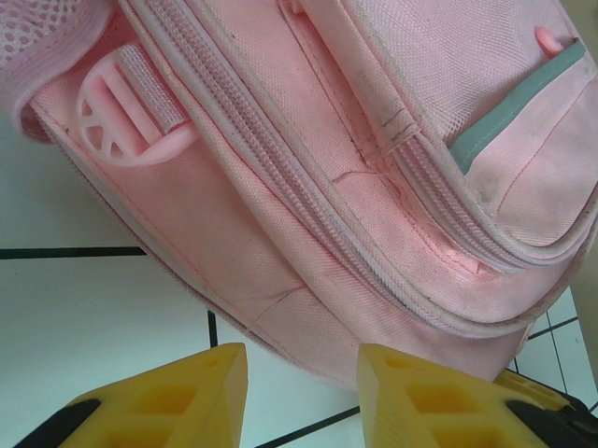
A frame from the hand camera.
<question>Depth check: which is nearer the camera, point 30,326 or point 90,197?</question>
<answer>point 30,326</answer>
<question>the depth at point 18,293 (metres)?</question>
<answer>~0.137 m</answer>
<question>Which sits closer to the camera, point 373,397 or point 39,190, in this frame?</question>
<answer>point 373,397</answer>
